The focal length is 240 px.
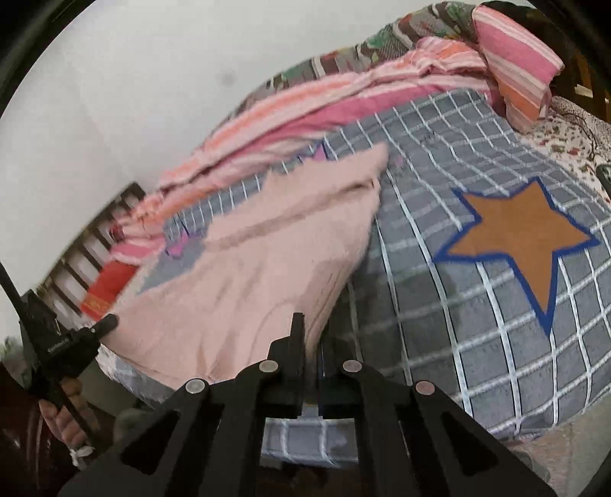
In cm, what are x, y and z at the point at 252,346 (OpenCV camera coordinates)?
(-4.8, 7.1, 18.2)

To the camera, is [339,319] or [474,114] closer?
[339,319]

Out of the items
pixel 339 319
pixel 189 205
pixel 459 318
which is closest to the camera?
pixel 459 318

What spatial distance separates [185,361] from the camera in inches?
7.12

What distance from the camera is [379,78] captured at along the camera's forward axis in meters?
0.406

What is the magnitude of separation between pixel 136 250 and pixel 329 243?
98.1cm

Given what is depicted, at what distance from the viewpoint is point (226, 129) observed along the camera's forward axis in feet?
1.943

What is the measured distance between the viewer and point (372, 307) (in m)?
0.198

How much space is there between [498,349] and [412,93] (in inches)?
19.95

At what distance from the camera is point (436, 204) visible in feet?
0.771

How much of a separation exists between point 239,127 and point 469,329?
2.216 ft

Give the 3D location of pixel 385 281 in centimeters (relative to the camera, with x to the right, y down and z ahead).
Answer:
(6.8, 1.9, 20.6)

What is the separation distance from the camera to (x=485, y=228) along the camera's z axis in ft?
0.586

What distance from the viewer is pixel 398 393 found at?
66 mm

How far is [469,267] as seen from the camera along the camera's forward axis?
0.167 m

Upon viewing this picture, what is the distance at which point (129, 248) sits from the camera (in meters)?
0.843

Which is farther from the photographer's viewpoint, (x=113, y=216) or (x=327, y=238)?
(x=113, y=216)

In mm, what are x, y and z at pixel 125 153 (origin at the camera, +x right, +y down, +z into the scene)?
(-1076, -624, 945)

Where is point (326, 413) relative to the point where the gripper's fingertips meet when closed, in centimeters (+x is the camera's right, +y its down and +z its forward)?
(0.4, 1.4, -6.3)

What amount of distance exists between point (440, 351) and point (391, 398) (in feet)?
0.372

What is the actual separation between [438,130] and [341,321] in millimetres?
411

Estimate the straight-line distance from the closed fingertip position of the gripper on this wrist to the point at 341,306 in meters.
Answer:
0.092

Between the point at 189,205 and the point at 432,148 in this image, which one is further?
the point at 189,205

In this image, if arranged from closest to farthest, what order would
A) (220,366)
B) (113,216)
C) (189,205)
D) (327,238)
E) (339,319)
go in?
(220,366) → (339,319) → (327,238) → (189,205) → (113,216)

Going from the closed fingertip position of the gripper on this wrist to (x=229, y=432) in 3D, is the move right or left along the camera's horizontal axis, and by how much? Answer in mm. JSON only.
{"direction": "left", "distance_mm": 23}

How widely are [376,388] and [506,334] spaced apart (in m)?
0.138

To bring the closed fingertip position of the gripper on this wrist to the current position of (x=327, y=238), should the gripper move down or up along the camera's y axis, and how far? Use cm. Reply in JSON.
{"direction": "up", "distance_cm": 6.2}
